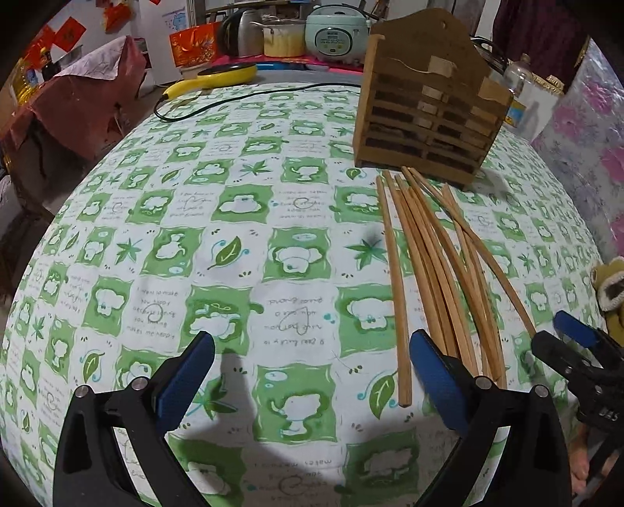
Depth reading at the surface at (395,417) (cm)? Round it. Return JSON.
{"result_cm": 11}
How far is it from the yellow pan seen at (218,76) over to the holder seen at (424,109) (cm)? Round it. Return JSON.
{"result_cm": 47}
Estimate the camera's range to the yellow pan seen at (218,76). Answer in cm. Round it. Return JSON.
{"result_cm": 38}
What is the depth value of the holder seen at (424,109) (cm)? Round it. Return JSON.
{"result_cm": 17}
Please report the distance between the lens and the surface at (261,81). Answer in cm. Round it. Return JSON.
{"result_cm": 42}
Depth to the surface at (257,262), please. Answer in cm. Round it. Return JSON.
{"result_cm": 15}
